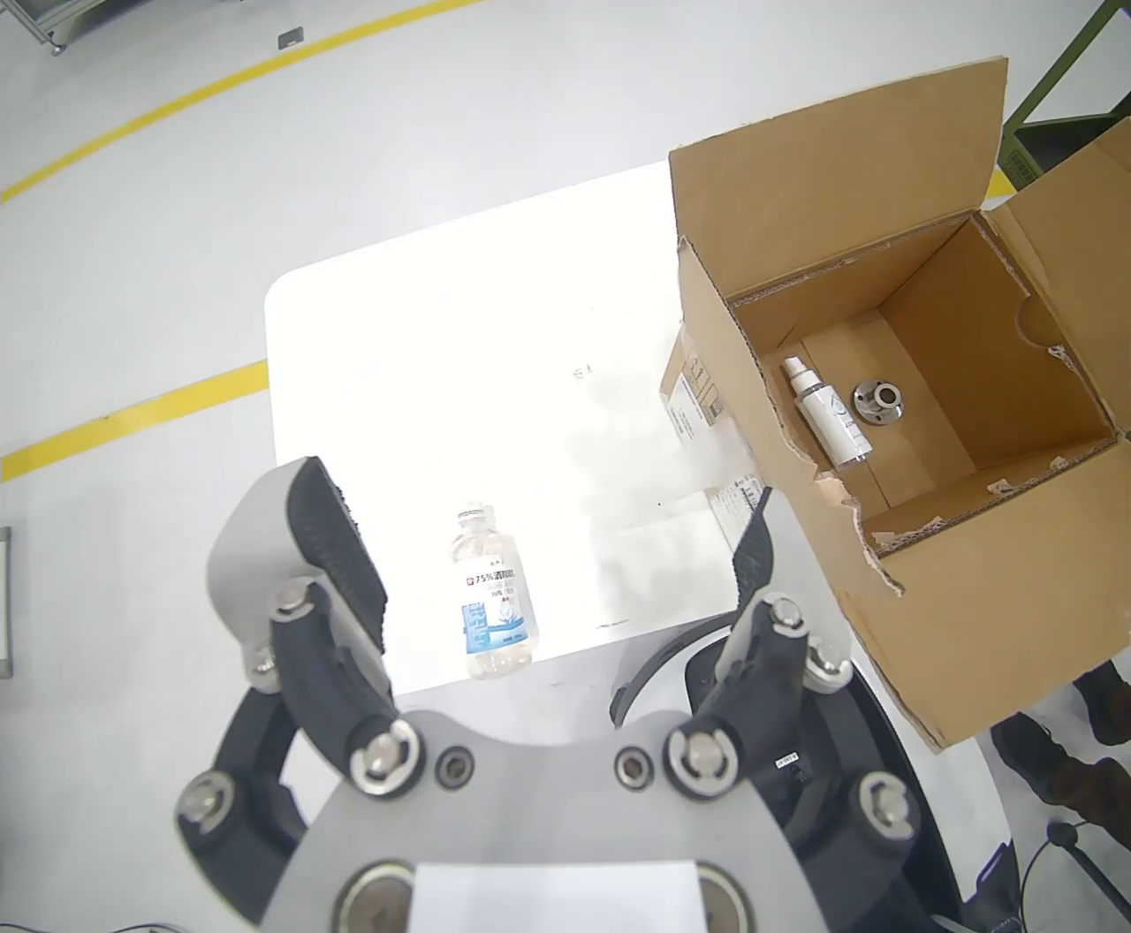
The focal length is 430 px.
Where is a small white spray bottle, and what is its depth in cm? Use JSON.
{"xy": [824, 413], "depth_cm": 44.4}
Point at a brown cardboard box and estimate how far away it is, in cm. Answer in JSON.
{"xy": [974, 618], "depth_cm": 26.3}
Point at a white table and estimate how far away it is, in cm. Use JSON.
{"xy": [422, 337], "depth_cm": 54.1}
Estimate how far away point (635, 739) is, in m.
0.059
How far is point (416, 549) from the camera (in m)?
0.502
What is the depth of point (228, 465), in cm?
115.8
